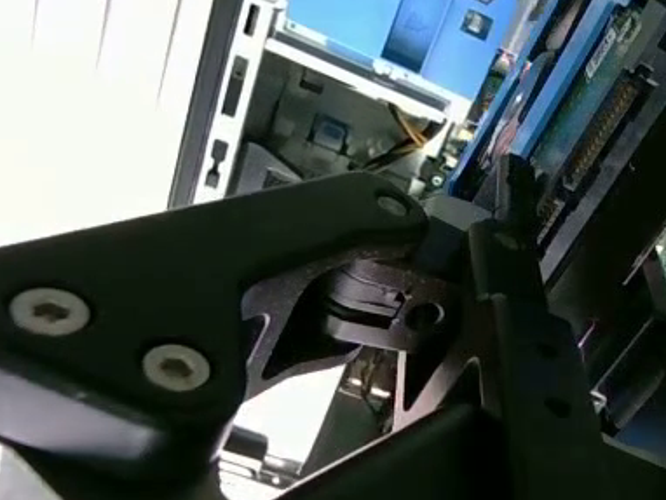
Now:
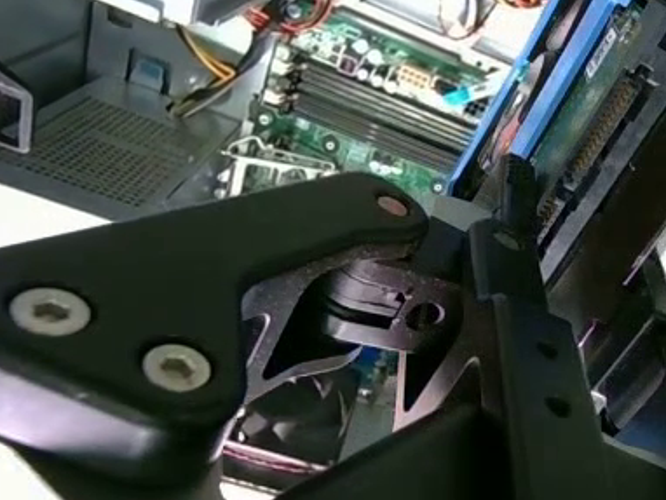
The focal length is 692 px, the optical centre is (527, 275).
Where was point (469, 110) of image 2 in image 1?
hidden
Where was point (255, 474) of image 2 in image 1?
out of view
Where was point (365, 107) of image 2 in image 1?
hidden
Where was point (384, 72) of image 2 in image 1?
hidden
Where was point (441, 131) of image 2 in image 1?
hidden
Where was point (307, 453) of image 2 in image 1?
out of view
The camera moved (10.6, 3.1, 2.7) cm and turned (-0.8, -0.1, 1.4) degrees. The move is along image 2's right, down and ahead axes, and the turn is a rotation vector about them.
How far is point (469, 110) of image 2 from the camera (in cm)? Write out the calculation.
In image 1: hidden, so can't triangulate
Depth by eye: about 42.7 cm
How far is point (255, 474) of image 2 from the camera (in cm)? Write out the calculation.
In image 1: out of view, so can't triangulate
Depth by eye: about 39.9 cm
